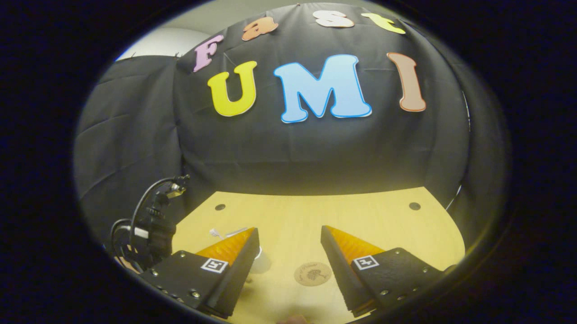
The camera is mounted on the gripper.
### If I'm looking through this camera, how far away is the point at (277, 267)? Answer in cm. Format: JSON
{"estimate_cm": 28.1}

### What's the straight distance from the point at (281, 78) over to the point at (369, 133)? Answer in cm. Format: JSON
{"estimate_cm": 43.3}

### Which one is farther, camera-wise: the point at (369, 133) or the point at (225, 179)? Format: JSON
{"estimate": "point at (225, 179)"}

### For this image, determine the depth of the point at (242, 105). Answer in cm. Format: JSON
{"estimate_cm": 60.9}

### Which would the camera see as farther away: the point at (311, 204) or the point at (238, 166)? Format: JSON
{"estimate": "point at (238, 166)"}

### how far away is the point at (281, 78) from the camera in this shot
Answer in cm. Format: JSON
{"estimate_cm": 50.2}

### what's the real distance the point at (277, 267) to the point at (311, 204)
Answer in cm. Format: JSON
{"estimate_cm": 33.2}

